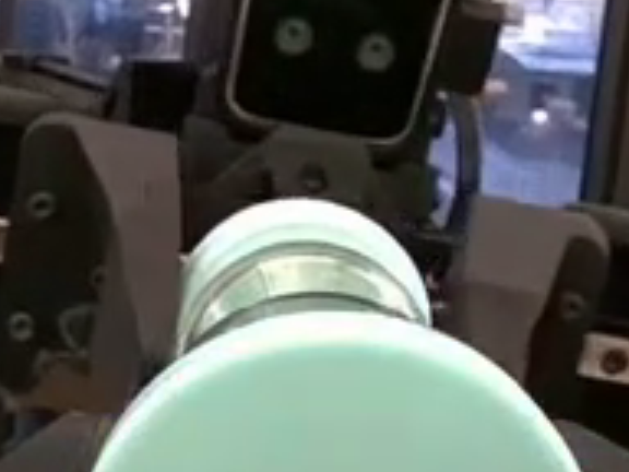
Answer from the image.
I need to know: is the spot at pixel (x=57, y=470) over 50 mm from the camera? yep
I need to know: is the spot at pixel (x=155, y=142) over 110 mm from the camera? yep
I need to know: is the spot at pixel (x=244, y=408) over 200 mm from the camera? nope
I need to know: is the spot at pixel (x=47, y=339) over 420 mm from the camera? nope
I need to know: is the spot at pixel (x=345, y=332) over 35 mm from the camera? yep
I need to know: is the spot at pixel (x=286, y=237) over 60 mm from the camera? yep
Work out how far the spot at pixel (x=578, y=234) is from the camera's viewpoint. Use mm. 215 mm
